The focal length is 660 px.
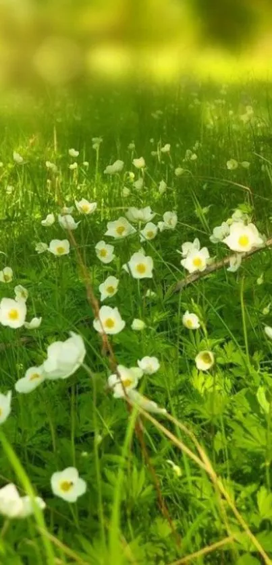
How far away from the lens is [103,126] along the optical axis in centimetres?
450

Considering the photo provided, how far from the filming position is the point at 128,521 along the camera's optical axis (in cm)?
95

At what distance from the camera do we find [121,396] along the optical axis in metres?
0.94

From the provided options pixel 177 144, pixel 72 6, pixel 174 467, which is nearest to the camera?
pixel 174 467

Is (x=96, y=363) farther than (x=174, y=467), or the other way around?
(x=96, y=363)

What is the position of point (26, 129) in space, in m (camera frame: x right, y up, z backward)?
(-0.72, 1.01, -4.35)

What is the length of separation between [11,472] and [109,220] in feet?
4.82

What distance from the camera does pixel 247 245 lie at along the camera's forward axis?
135cm

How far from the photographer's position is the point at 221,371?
1409mm

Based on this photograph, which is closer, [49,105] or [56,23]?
[56,23]

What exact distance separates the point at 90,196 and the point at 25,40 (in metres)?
0.77

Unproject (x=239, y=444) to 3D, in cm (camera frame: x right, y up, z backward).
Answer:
(17, -27, -111)

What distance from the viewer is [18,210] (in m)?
2.68

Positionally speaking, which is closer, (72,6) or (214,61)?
(72,6)

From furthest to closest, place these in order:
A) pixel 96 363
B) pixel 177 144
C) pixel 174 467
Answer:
1. pixel 177 144
2. pixel 96 363
3. pixel 174 467

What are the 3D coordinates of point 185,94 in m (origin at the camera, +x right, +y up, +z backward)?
(0.37, 1.43, -4.99)

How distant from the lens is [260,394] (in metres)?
1.20

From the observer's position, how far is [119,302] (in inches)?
69.2

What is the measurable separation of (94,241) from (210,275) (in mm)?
613

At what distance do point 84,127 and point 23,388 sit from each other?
3.52 meters

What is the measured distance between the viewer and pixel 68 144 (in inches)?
155

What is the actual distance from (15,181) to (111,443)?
2.16 m

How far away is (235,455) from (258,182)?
174 centimetres
